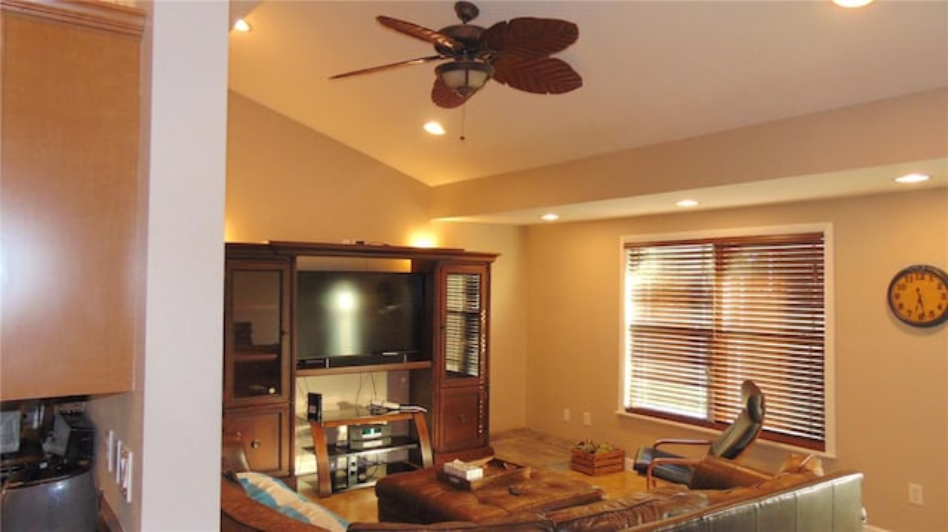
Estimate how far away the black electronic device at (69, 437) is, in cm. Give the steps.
Endpoints: (69, 411), (69, 462)
True span ≈ 16.1 cm
Span in pixels = 462 - 411 = 51 px
Focal length ≈ 660 px
Depth = focal length × true span / span in pixels = 660 × 16.1 / 51 = 208.4 cm
